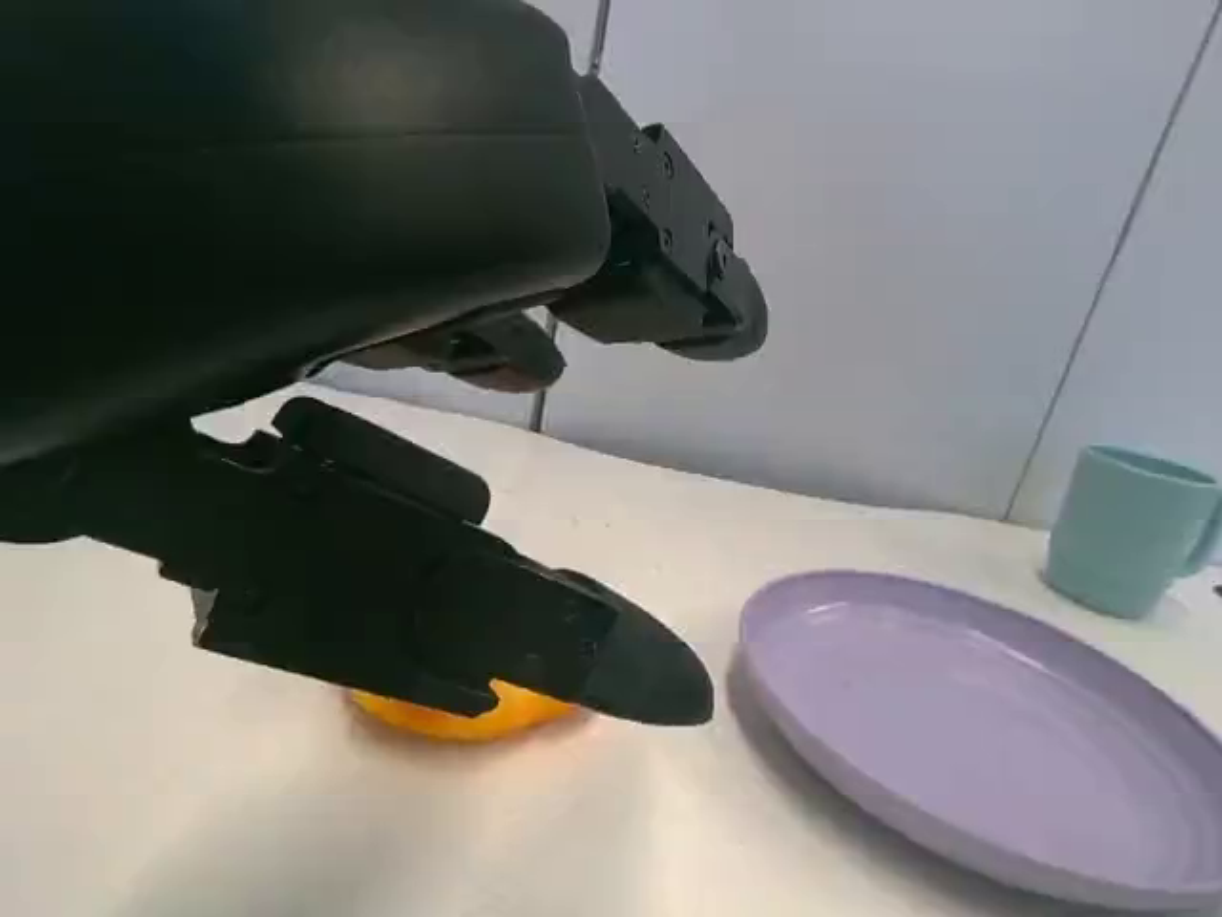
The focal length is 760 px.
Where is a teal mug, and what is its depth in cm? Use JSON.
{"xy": [1131, 526], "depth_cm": 45.4}
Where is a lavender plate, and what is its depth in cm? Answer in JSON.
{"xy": [955, 736], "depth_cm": 30.8}
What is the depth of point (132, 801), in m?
0.207
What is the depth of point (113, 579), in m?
0.303
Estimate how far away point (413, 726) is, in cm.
25.2
